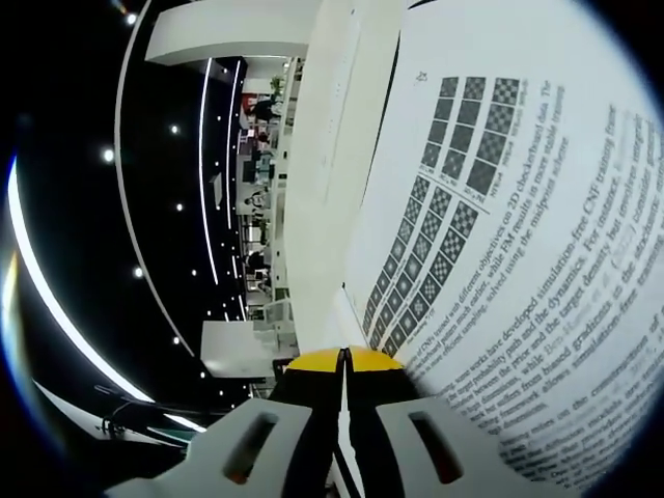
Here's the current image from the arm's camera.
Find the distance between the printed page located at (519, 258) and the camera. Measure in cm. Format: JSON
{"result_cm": 4.7}
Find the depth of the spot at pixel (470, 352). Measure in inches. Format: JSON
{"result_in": 2.4}
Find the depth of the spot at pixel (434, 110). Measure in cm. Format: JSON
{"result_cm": 7.4}
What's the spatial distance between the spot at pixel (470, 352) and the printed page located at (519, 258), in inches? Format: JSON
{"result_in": 1.4}
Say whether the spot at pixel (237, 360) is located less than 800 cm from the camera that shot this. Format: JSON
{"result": true}
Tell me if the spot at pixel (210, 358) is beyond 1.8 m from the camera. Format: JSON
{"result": true}
